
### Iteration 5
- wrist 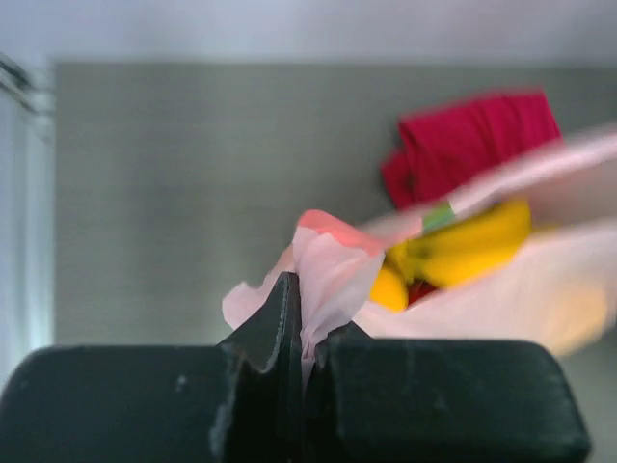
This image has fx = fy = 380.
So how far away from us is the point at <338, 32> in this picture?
45.7 centimetres
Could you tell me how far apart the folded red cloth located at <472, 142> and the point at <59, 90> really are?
49.5 centimetres

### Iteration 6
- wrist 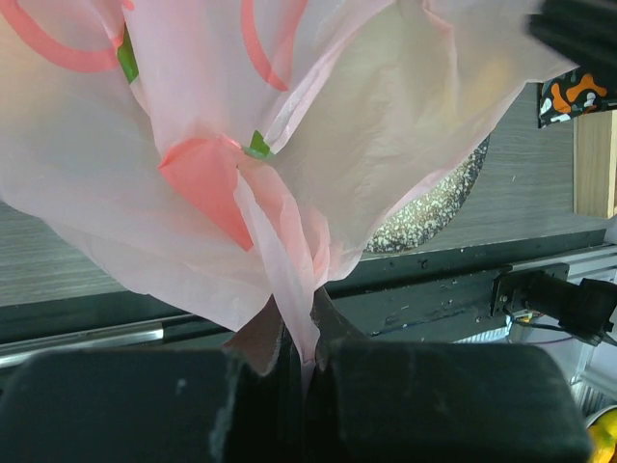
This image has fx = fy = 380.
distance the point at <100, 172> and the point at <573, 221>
73.0 centimetres

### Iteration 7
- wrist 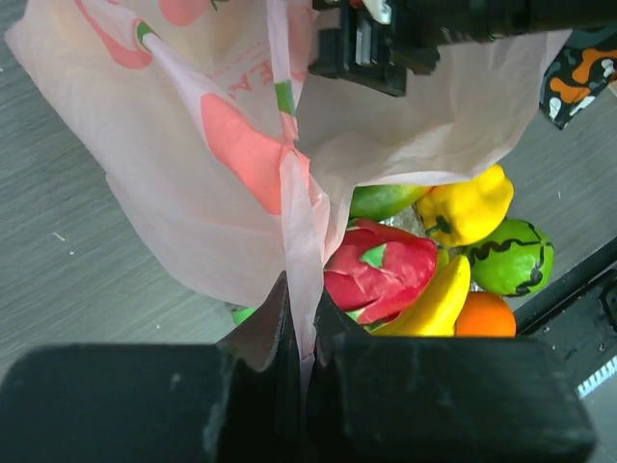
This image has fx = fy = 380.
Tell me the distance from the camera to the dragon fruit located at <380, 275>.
30.5 centimetres
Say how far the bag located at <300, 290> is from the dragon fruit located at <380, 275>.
20.1 centimetres
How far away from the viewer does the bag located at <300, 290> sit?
11.4 centimetres
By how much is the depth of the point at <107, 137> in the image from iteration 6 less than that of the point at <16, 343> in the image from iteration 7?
10.6 centimetres
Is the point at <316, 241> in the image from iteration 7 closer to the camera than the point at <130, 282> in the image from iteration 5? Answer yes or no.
Yes

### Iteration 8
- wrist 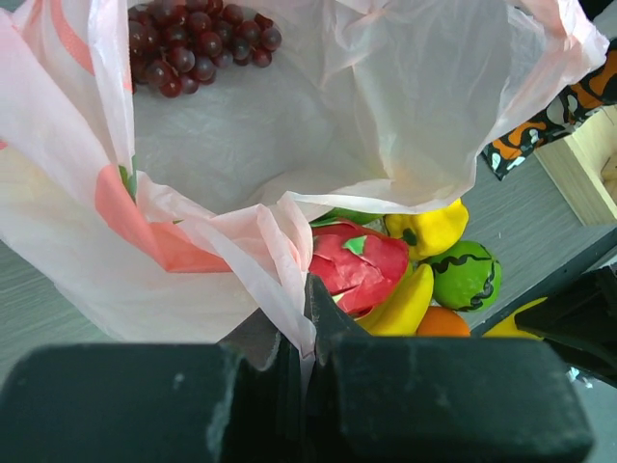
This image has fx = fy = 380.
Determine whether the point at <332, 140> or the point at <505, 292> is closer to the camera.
The point at <332, 140>
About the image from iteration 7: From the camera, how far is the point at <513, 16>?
16.7 centimetres

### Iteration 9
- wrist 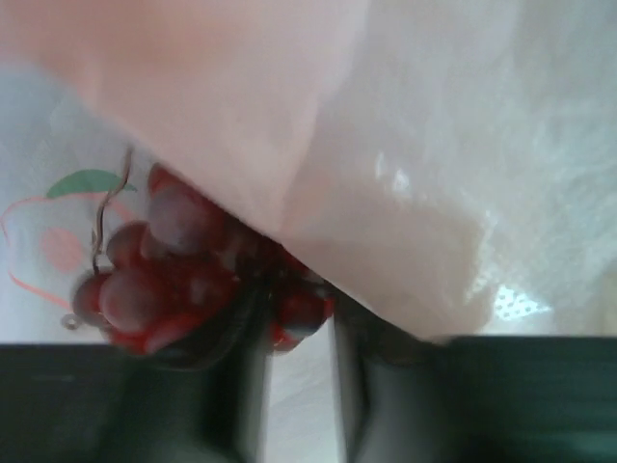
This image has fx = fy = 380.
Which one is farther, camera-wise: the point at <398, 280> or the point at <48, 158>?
The point at <398, 280>
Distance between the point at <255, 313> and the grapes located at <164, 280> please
3.4 centimetres
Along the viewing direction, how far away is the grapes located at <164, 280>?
11.7 centimetres

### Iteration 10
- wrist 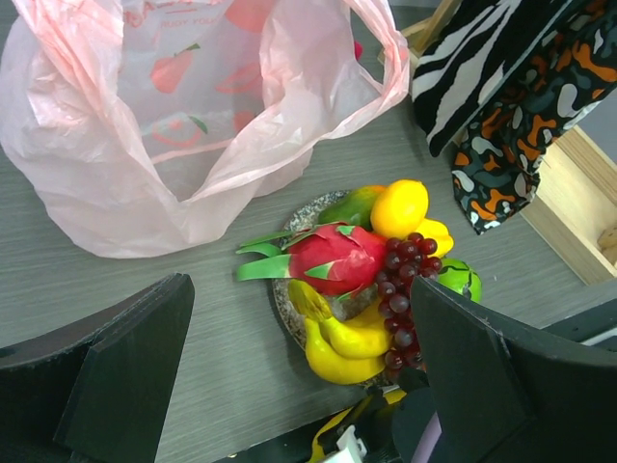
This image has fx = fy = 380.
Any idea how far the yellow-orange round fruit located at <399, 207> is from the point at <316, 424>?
27.8 centimetres
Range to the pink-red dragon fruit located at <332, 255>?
43.3 centimetres
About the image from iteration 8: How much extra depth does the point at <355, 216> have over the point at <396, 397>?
34.3 centimetres
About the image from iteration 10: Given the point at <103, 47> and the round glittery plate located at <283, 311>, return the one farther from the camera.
The round glittery plate located at <283, 311>
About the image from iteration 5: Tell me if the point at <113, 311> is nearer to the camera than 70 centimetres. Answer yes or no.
Yes
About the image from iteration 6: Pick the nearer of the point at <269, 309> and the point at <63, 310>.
The point at <269, 309>
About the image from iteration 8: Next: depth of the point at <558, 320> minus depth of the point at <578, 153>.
-23.7 centimetres
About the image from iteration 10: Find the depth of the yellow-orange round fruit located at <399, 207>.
45.7 centimetres
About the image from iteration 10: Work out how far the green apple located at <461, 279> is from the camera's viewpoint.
47.6 centimetres
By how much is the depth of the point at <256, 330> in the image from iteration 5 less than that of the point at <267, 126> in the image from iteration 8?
30.9 centimetres
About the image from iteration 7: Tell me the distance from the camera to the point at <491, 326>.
37.1 centimetres
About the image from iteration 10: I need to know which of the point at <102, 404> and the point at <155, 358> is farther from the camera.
The point at <155, 358>
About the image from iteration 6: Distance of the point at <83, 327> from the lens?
31.6 centimetres
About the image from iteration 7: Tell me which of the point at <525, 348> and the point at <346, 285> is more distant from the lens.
The point at <346, 285>
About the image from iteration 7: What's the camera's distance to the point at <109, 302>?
34.8 centimetres
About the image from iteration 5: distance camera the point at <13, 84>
43.6 centimetres
